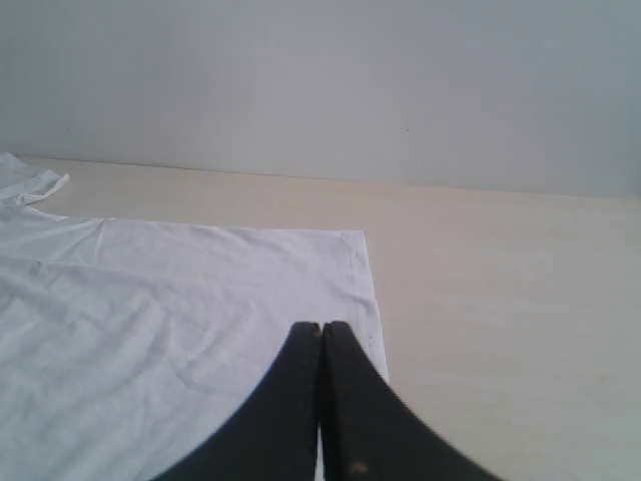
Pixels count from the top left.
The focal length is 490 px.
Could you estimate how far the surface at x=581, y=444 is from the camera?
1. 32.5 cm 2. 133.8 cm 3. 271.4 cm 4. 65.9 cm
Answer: 1. 32.5 cm
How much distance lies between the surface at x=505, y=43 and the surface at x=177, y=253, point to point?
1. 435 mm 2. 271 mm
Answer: 1. 435 mm
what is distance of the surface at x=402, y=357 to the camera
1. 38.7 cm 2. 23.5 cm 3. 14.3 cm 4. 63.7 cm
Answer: 1. 38.7 cm
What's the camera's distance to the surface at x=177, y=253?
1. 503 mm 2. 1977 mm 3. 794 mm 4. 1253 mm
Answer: 1. 503 mm
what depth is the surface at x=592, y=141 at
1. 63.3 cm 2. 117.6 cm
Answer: 1. 63.3 cm
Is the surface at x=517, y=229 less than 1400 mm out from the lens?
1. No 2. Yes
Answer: 2. Yes
